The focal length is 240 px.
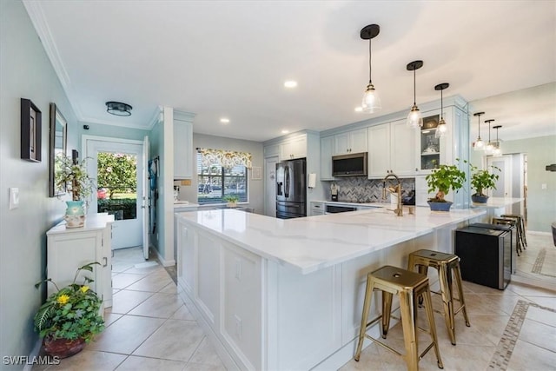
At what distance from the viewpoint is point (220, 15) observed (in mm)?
1690

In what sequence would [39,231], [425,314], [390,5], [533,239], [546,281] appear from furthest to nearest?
[533,239] → [546,281] → [425,314] → [39,231] → [390,5]

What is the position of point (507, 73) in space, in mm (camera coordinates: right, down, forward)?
(2422, -1181, 2539)

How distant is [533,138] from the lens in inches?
203

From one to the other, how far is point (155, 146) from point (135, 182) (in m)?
1.09

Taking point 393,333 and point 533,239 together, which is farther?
point 533,239

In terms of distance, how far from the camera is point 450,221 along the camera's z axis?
211 centimetres

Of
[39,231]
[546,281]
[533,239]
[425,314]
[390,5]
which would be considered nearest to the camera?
[390,5]

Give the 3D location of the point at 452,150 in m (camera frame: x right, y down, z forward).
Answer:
(2.37, -0.47, 3.28)

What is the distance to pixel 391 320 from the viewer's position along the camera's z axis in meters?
2.04

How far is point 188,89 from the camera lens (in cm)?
299

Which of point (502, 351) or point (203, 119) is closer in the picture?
point (502, 351)

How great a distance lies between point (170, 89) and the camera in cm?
298

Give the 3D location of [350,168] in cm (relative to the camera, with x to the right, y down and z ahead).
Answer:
(141, -32, 468)

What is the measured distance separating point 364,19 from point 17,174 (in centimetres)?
248

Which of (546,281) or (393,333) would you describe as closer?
(393,333)

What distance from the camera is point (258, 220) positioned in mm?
2129

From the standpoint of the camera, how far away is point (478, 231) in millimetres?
2998

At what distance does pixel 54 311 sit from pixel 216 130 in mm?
4096

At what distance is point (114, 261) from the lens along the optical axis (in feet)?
12.6

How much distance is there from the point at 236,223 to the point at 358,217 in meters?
1.21

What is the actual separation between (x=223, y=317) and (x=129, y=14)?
86.7 inches

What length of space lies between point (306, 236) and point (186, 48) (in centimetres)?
189
